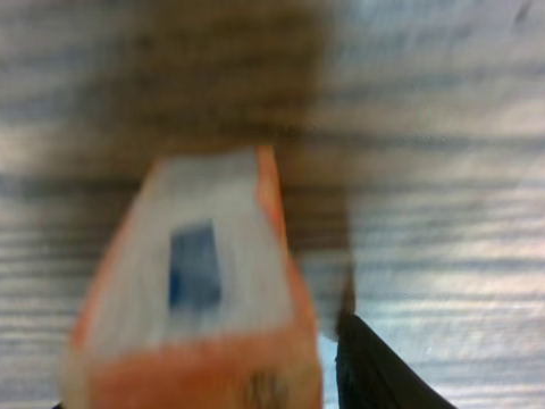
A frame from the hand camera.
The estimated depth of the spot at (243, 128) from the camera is seventy-four millimetres.
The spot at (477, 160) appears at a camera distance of eighty millimetres.
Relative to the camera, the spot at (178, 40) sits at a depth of sixty-six millimetres.
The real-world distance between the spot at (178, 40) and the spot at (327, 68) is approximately twenty-eight millimetres.
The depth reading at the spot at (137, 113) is seventy-one millimetres.
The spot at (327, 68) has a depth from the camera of seventy millimetres.
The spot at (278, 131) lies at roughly seventy-five millimetres from the camera.
